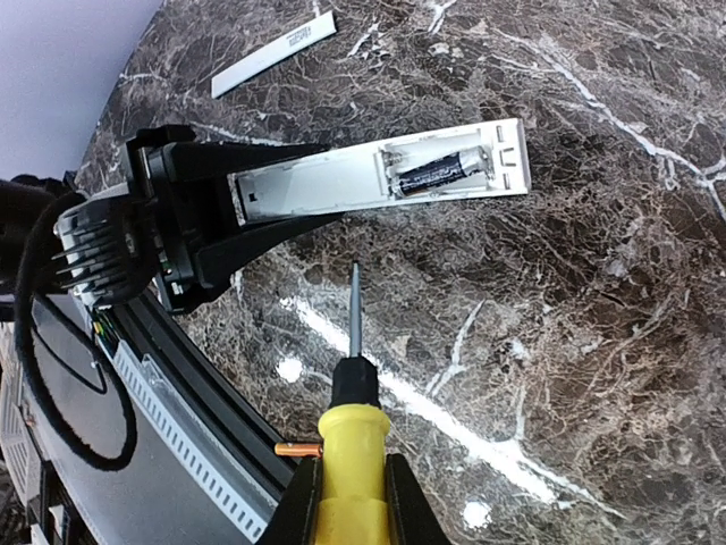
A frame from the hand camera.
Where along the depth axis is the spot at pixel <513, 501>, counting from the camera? That's 8.5 inches.
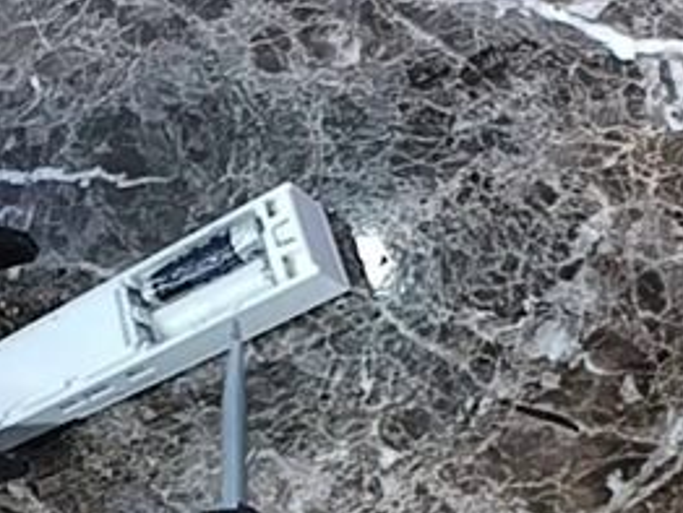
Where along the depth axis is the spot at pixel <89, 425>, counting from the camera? That's 10.9 inches.
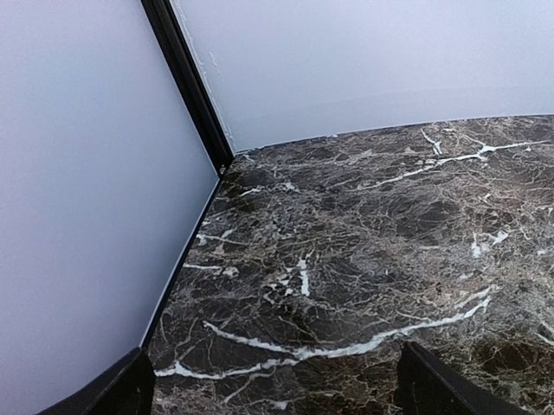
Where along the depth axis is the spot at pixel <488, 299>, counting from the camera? That's 6.6 inches.
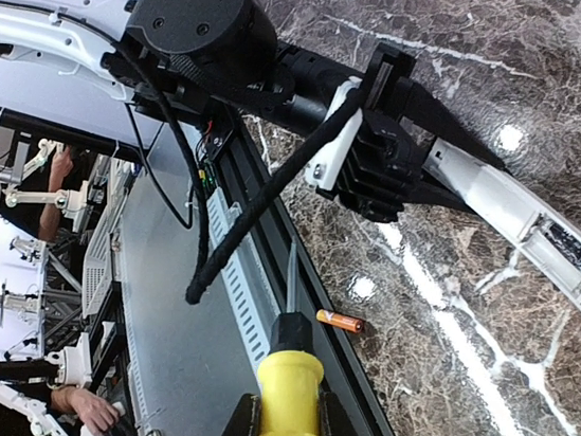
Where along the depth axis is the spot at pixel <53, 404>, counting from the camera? That's 28.4 inches.
